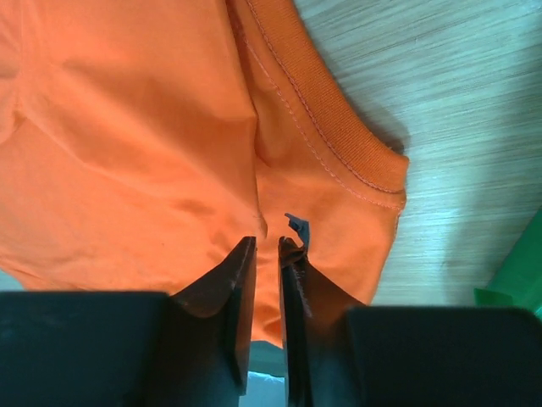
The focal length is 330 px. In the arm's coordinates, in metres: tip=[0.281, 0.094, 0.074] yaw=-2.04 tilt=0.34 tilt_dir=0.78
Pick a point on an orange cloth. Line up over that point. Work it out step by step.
Orange cloth: pixel (166, 125)
Spot straight below the gripper: (295, 177)
Error right in the picture ~ -0.069 m
Error up in the picture ~ 0.026 m
Picture right, in the arm's axes = (cos(yaw), sin(yaw)) = (cos(-2.04), sin(-2.04)) = (-0.452, -0.892)
Picture up, in the arm's axes = (-sin(yaw), cos(yaw)) = (0.892, -0.452)
Move = error right * picture right + error up * picture up = -0.069 * (-0.452, -0.892) + 0.026 * (0.892, -0.452) = (0.054, 0.050) m
New position = tip + move = (0.281, 0.094) + (0.054, 0.050) = (0.335, 0.144) m
Length of the move = sqrt(0.054**2 + 0.050**2) = 0.074 m
Lined up already (within 0.02 m)? 0.074 >= 0.02, so no
